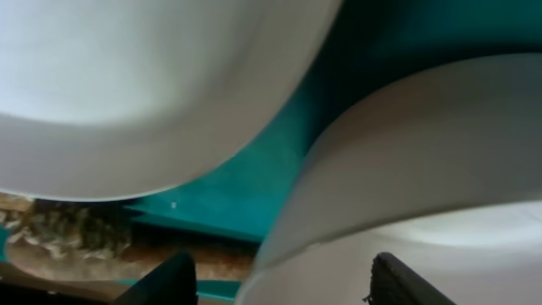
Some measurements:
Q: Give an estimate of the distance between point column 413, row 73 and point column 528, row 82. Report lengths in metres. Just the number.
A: 0.027
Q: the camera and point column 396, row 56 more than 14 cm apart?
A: nope
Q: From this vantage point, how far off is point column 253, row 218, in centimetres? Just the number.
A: 14.3
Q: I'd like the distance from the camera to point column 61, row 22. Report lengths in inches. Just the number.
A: 3.6
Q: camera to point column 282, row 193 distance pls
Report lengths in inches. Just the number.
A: 5.1
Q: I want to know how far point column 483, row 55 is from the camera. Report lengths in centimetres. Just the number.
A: 7.8
